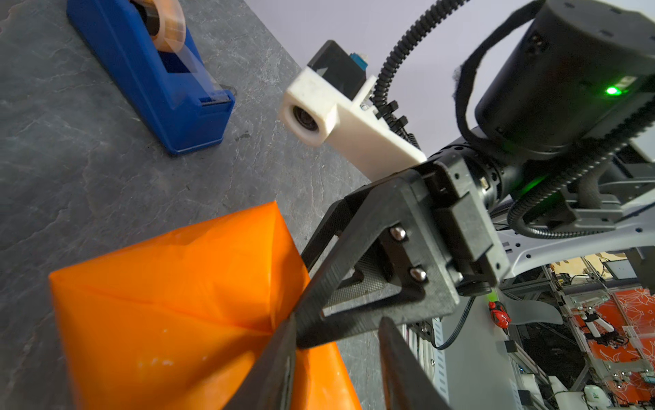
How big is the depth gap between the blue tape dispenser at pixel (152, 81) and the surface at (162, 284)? The offset in depth of the blue tape dispenser at pixel (152, 81) relative to the surface at (162, 284) is 11.1 centimetres.
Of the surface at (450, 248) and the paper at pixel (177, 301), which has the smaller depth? When the surface at (450, 248) and the paper at pixel (177, 301) are compared by distance to the camera, the closer is the paper at pixel (177, 301).
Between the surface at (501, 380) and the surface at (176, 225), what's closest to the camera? Of the two, the surface at (501, 380) and the surface at (176, 225), the one nearest the camera is the surface at (176, 225).
